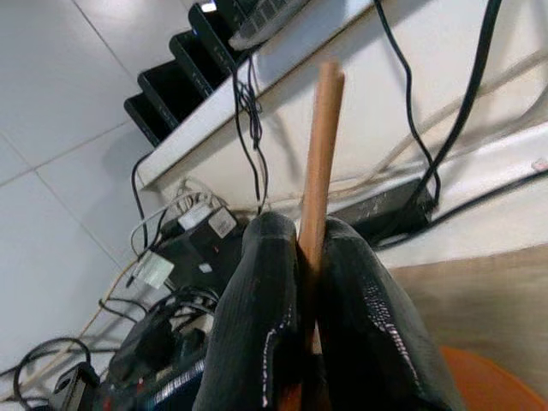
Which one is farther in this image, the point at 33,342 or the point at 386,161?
the point at 33,342

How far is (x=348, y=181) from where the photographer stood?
1.324 ft

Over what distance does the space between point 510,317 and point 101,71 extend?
0.772 m

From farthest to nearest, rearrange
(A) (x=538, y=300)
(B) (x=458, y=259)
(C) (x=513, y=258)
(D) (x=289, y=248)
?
(B) (x=458, y=259) → (C) (x=513, y=258) → (A) (x=538, y=300) → (D) (x=289, y=248)

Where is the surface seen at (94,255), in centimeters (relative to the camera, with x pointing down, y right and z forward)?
(9.9, -32.3, 60.6)

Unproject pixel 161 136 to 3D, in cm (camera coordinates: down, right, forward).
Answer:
(-12.0, -21.4, 64.2)

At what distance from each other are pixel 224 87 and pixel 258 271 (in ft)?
1.283

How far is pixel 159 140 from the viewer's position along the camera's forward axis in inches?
25.27

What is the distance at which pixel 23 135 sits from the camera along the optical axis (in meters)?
0.579

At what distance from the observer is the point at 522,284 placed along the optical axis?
0.213m

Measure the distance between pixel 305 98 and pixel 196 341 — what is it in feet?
1.008

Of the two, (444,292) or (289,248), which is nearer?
(289,248)

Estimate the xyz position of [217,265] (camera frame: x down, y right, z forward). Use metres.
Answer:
(0.095, -0.083, 0.492)

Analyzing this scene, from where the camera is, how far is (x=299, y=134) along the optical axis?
0.431 metres

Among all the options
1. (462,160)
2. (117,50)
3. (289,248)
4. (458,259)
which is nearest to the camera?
(289,248)

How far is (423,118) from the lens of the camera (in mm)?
335

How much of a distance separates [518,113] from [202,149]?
1.382 ft

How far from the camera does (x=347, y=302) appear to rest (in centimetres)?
6.2

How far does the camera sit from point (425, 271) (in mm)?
278

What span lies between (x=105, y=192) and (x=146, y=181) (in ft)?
0.252

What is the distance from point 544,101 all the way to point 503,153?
0.169ft

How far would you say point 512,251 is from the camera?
239 mm

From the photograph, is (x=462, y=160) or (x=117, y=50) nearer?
(x=462, y=160)
